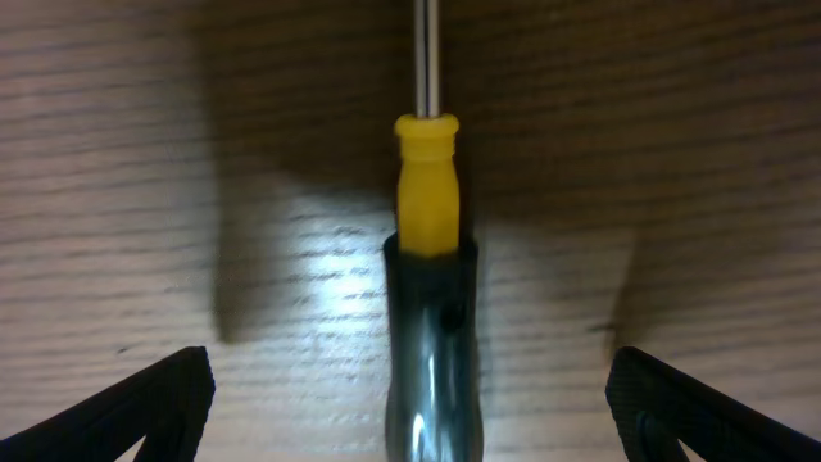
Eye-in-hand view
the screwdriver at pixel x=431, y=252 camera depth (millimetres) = 78
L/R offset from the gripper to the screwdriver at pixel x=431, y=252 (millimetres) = right 5
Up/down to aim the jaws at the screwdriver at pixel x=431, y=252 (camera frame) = up
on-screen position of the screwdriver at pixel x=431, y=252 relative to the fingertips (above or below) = above
